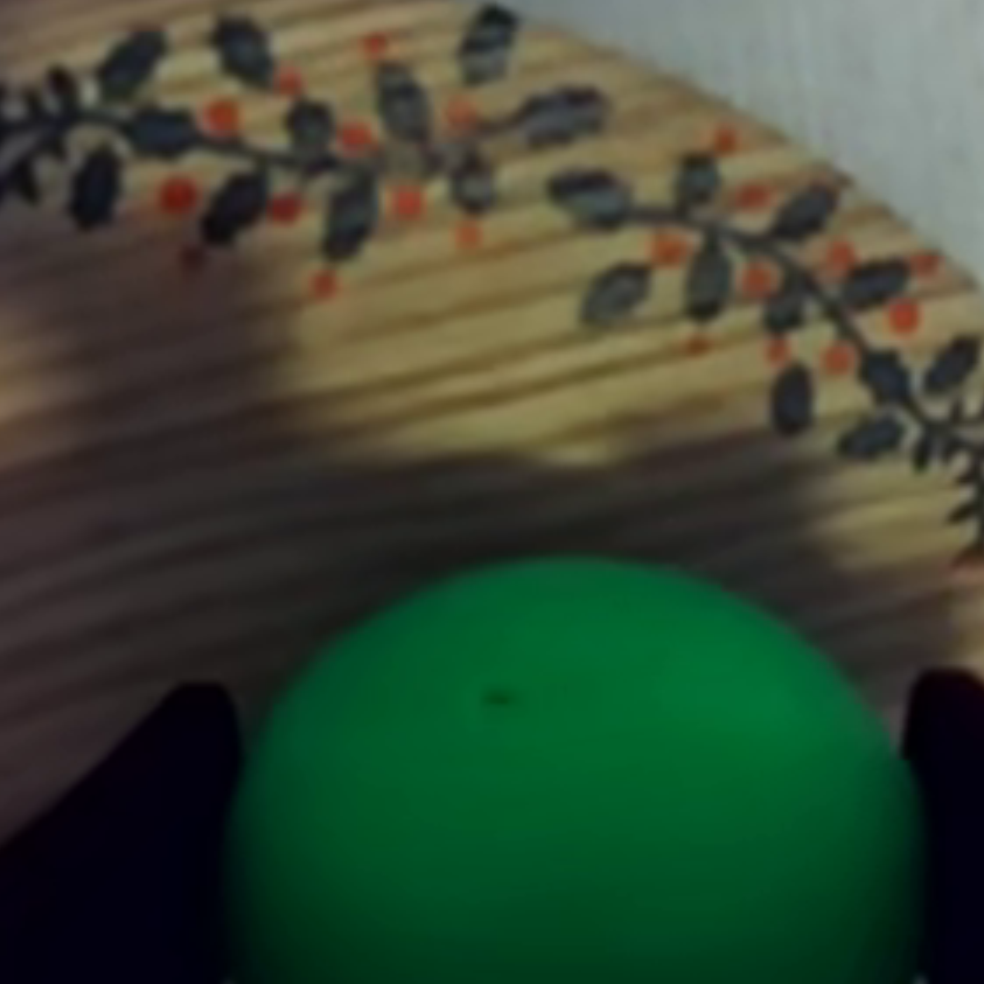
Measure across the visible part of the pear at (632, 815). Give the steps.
Actual span ~ 6.4 cm
Edges: (229, 844), (914, 796)
Apparent span = sqrt((914 - 229)**2 + (844 - 796)**2) = 687 px
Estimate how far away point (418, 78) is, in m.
0.133
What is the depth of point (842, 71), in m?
0.157
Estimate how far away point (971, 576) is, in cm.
16.4
